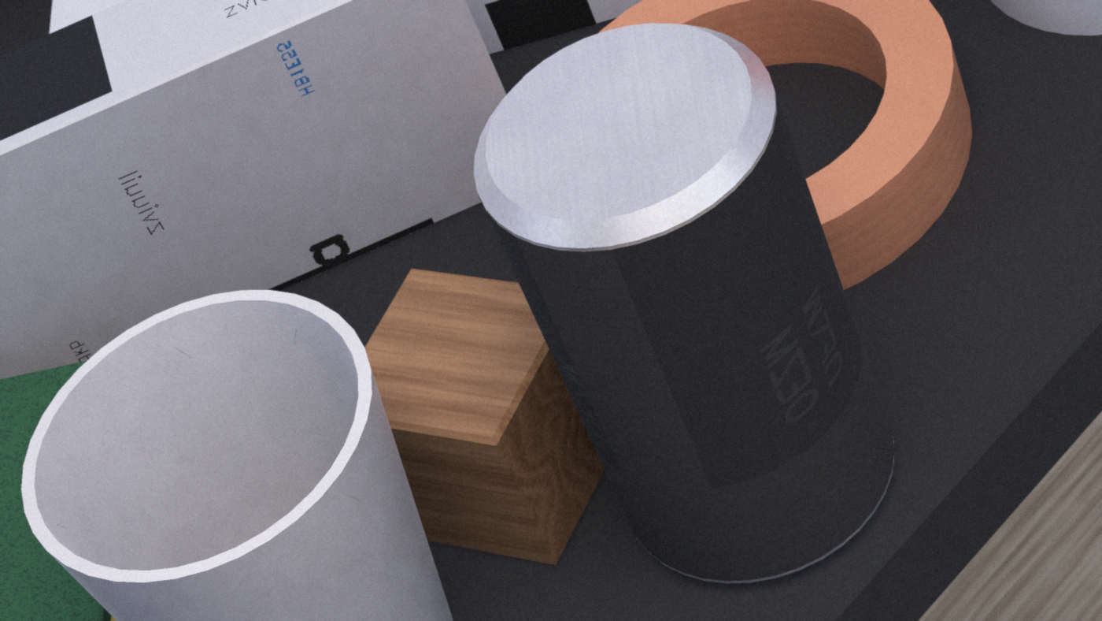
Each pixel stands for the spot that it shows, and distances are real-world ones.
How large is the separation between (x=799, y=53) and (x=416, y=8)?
0.365 feet

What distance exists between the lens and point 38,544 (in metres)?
0.696

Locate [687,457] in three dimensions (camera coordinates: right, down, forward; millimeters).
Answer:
(30, 32, 616)

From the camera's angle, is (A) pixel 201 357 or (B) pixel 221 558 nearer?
(B) pixel 221 558

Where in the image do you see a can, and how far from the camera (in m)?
[689, 298], 0.581 m

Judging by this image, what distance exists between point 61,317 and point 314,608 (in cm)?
18.7

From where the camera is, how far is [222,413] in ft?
2.128

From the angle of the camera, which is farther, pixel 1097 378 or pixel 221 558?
pixel 1097 378

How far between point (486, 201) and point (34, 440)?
0.116 metres

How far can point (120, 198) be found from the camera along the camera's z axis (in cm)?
73.5

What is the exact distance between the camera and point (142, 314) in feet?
2.501

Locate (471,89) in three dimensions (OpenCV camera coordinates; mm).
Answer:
(-21, -58, 743)

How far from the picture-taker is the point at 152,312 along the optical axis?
2.502ft

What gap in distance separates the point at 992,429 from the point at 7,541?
0.800ft

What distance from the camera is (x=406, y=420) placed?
2.146 ft

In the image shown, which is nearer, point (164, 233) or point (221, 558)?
point (221, 558)

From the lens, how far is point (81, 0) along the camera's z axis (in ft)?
2.729

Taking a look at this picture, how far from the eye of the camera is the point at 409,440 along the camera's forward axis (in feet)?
2.153
